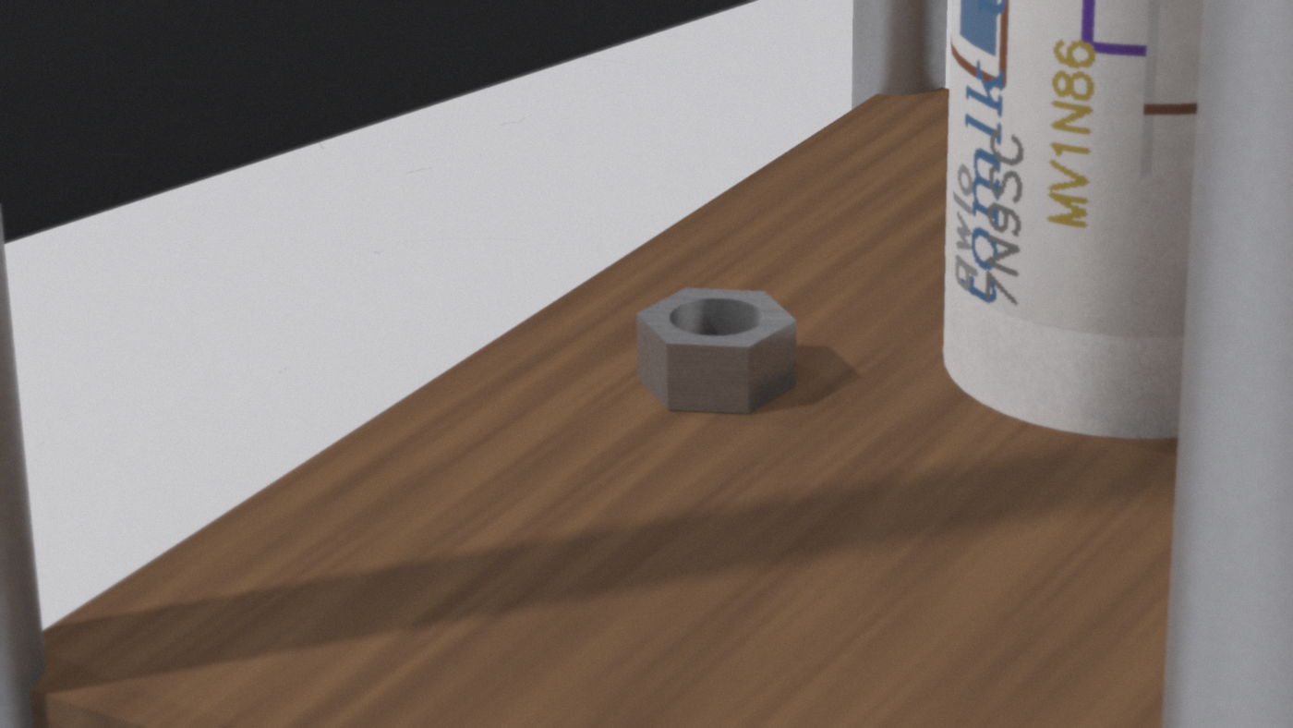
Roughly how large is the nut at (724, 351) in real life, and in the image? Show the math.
True size: about 2.2 cm
Edges: (638, 350), (796, 352)
Apparent size = sqrt((796 - 638)^2 + (352 - 350)^2) = 158 px
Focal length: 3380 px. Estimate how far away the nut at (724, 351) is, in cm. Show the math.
Depth = focal length * true size / apparent size = 3380 * 2.2 / 158 = 47.1 cm
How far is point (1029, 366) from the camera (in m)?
0.454
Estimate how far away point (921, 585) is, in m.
0.416
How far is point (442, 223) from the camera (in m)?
0.567
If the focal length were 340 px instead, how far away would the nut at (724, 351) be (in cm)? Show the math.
Depth = focal length * true size / apparent size = 340 * 2.2 / 158 = 4.7 cm
